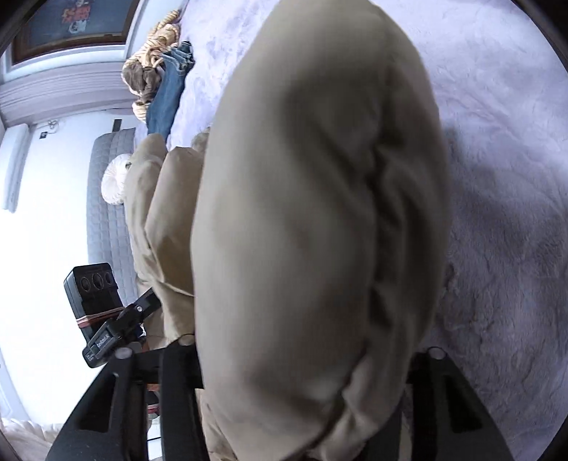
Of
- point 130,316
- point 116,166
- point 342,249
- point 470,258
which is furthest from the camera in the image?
point 116,166

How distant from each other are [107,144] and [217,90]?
186.8 cm

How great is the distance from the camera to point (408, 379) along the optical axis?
0.062 metres

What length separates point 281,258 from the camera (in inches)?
2.04

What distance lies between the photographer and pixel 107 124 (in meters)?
1.593

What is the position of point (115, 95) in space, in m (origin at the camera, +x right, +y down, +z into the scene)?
(-1.622, -1.356, 1.416)

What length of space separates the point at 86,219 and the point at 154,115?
122.7 cm

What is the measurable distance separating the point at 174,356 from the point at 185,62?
638 mm

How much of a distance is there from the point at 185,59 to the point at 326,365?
0.674 metres

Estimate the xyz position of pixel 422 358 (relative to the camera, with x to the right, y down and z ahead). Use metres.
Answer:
(0.054, 0.048, 0.063)

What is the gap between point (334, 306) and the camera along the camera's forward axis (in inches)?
2.10

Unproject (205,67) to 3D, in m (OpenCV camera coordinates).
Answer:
(-0.142, -0.302, 0.313)

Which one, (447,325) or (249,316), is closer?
(249,316)

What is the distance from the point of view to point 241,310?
54 mm

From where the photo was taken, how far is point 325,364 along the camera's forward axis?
0.054m

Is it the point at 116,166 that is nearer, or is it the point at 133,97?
the point at 116,166

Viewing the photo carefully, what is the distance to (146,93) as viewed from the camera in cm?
60.0

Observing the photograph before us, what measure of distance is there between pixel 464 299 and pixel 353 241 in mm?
78

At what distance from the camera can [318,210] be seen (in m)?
0.051

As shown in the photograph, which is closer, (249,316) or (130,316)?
(249,316)

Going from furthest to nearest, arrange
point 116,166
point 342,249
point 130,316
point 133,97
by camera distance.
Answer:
point 133,97
point 116,166
point 130,316
point 342,249

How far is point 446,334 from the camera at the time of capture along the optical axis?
8.2 cm

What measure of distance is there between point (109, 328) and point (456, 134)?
0.246 meters
